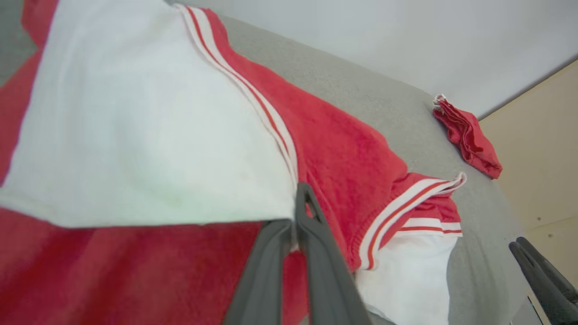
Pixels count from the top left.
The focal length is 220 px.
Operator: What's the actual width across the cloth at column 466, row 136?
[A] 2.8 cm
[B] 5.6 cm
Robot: [B]
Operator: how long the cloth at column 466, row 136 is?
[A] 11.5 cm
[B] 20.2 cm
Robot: [B]
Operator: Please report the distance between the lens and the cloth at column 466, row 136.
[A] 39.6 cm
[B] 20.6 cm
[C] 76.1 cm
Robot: [A]
